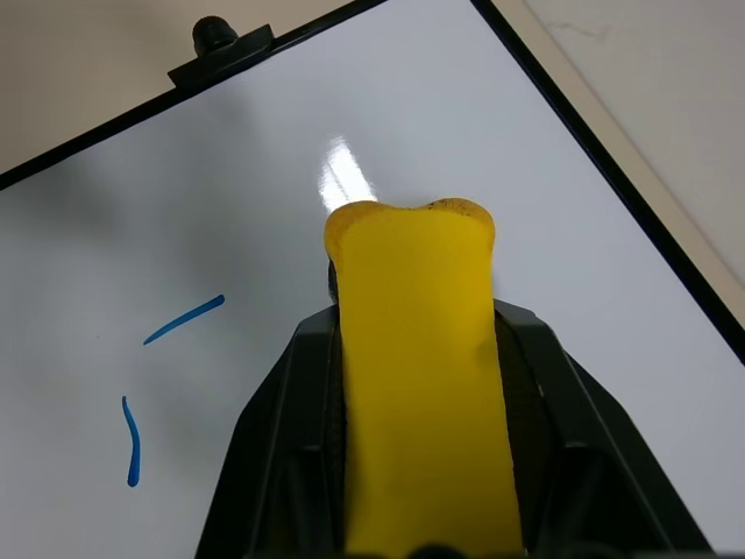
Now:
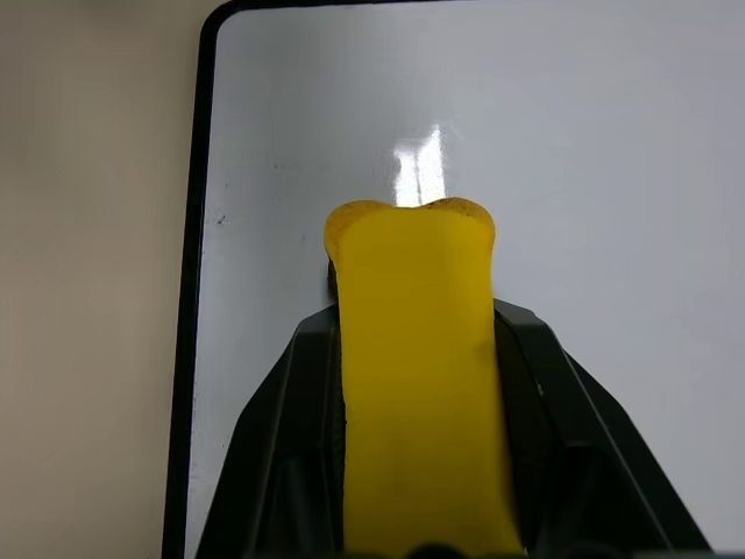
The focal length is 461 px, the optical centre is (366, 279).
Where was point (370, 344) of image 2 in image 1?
moved
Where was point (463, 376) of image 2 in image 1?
moved
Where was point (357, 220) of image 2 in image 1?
moved
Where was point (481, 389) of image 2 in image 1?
moved
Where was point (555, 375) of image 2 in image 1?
on the gripper
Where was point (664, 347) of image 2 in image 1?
hidden
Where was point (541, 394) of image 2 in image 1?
on the gripper
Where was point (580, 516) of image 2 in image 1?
on the gripper
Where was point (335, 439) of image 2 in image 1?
on the gripper
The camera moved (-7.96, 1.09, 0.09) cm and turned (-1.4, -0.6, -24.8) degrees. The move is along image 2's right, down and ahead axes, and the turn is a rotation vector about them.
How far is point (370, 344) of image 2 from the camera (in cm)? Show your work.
In image 1: it moved, so can't triangulate
Depth ≈ 7.9 cm
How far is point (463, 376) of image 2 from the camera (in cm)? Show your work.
In image 1: it moved, so can't triangulate
Depth ≈ 7.7 cm
